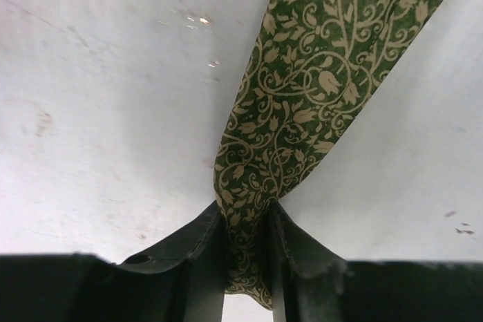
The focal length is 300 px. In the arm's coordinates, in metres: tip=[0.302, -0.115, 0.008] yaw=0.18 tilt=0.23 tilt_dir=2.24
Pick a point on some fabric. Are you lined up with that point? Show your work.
Fabric: pixel (332, 43)
Spot straight below the gripper: (248, 203)
Error right in the picture ≈ 0.030 m
Error up in the picture ≈ 0.079 m
Picture right, in the arm's axes = (cos(yaw), sin(yaw)) = (cos(0.18), sin(0.18)) = (0.984, 0.179)
Picture up, in the arm's axes = (-sin(yaw), cos(yaw)) = (-0.179, 0.984)
Move = error right × picture right + error up × picture up = 0.030 × (0.984, 0.179) + 0.079 × (-0.179, 0.984) = (0.015, 0.083) m
Goal = tip + move = (0.302, -0.115) + (0.015, 0.083) = (0.317, -0.032) m
Distance to move = √(0.015² + 0.083²) = 0.084 m
Lined up (within 0.02 m)? 0.084 ≥ 0.02, so no
